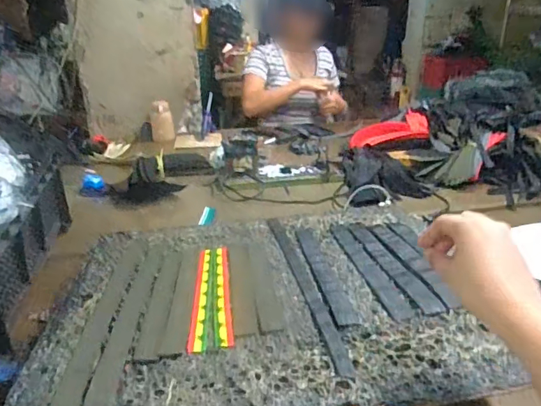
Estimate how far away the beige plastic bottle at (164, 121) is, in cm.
176.8
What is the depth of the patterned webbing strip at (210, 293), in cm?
63.8
